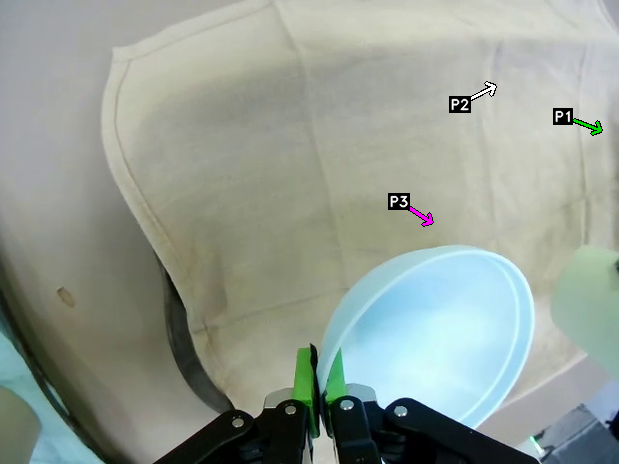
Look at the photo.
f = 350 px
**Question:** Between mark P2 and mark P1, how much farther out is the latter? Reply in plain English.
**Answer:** By about 1.5 inches.

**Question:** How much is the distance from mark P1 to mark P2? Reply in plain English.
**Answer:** That's roughly 6.2 inches.

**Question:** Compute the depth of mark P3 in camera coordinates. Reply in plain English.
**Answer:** It's roughly 8.7 inches from the lens.

